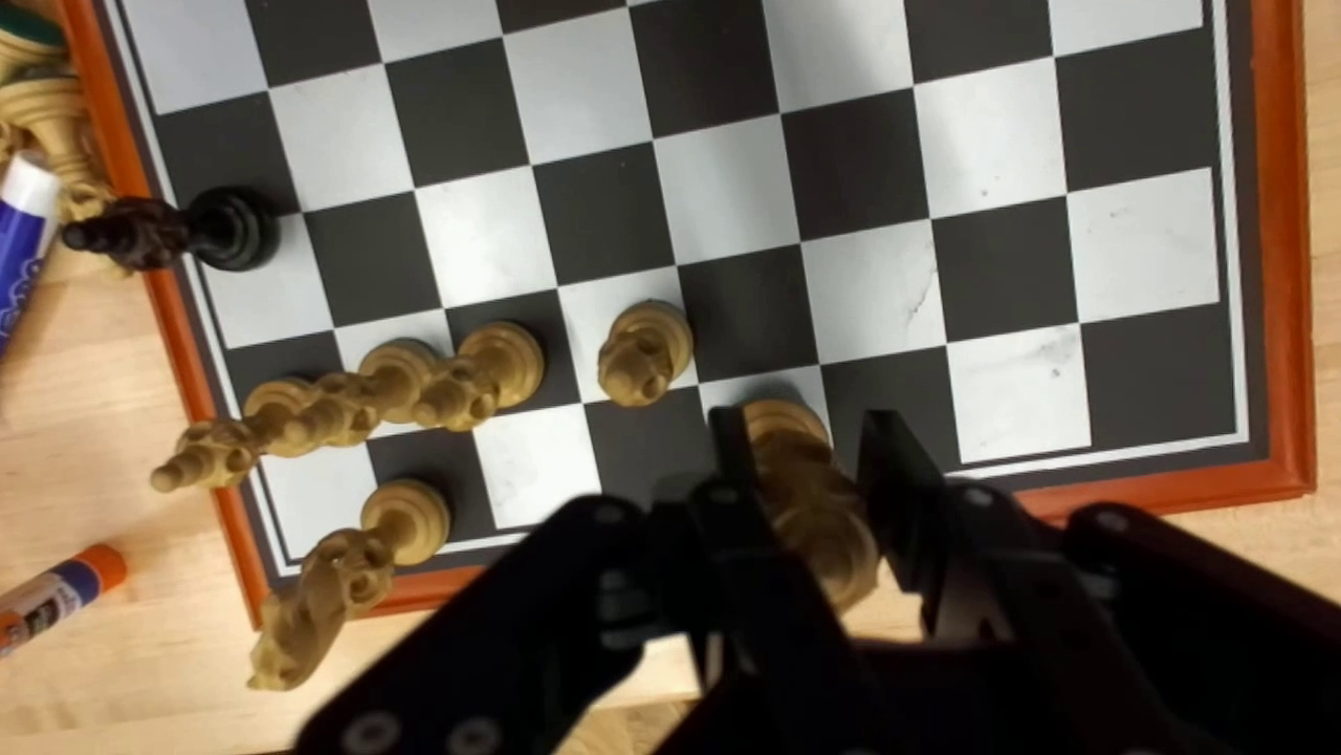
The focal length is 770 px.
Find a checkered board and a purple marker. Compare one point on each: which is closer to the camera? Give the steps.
Checkered board: pixel (924, 187), depth ≈ 23.7 cm
Purple marker: pixel (29, 190), depth ≈ 26.6 cm
Compare the depths: 23.7 < 26.6
Answer: checkered board
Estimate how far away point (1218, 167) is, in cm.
22.8
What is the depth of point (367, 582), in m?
0.23
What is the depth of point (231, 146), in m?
0.26
